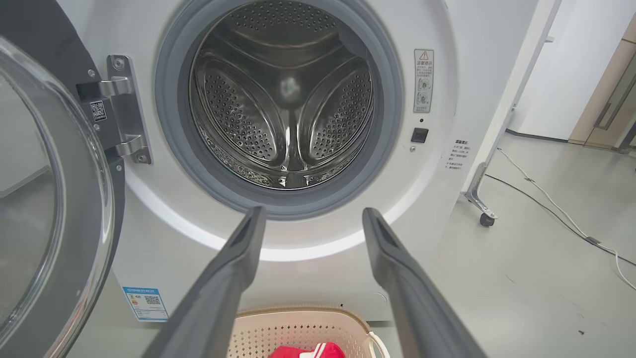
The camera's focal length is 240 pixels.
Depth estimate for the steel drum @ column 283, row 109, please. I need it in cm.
65.6 cm
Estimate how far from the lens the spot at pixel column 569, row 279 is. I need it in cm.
80.8 cm
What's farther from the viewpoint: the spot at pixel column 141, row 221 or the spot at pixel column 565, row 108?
the spot at pixel column 565, row 108
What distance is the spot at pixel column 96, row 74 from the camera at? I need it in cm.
24.0 cm
